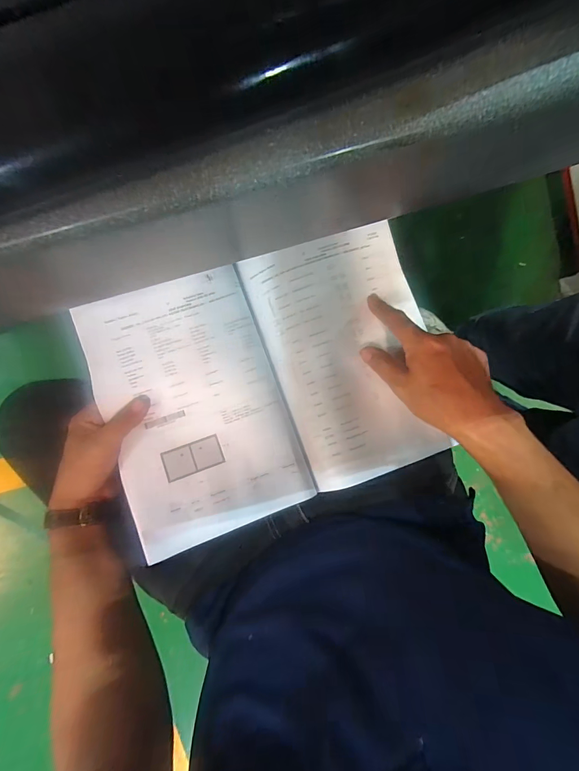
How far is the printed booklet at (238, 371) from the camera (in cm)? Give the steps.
Endpoints: (103, 419), (423, 320)
True span ≈ 37.7 cm
Span in pixels = √((423 − 103)² + (419 − 320)²) = 335 px
Focal length ≈ 350 px
Distance = focal length × true span ÷ span in pixels = 350 × 37.7 ÷ 335 = 39.4 cm
